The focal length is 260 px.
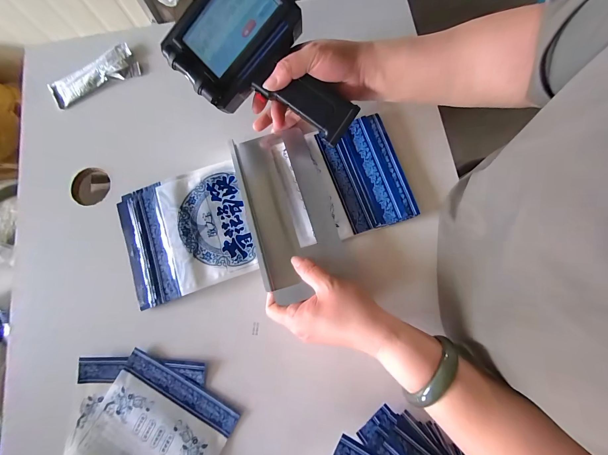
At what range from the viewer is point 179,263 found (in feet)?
1.06

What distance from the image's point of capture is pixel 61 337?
1.191ft

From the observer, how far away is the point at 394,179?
33.8 cm

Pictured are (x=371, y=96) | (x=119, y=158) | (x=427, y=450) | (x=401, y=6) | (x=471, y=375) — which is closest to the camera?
(x=471, y=375)

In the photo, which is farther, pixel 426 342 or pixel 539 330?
pixel 426 342

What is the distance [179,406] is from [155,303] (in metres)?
0.12

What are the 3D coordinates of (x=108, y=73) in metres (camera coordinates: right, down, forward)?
(-0.288, -0.227, 0.381)

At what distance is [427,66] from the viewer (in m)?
0.29

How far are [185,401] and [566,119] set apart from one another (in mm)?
453

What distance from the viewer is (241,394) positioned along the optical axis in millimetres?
301

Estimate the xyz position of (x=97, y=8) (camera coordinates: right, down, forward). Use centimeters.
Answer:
(-64.0, -68.1, 80.3)

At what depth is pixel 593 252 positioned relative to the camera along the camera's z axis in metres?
0.17

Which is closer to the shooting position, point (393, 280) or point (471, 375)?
point (471, 375)

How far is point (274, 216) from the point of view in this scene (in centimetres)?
33.6

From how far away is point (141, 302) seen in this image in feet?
1.06

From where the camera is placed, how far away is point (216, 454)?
0.28 meters

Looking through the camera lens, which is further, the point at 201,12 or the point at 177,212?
the point at 177,212

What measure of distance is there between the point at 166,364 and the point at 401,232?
1.082 feet

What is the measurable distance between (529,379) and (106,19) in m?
1.29

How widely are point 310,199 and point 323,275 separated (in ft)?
0.37

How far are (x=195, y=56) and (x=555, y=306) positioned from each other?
0.40 metres

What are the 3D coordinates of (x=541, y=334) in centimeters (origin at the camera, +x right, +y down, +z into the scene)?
(16.8, 7.6, 18.3)

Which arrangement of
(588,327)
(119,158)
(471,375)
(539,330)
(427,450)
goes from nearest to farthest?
(588,327) < (539,330) < (471,375) < (427,450) < (119,158)
